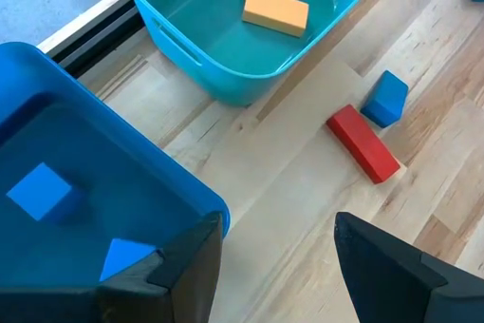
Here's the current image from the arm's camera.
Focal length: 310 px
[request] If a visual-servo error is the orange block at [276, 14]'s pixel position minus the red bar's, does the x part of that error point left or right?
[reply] left
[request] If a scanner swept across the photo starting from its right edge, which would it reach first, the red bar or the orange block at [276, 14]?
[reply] the red bar
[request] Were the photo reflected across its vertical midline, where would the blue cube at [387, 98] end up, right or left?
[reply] left
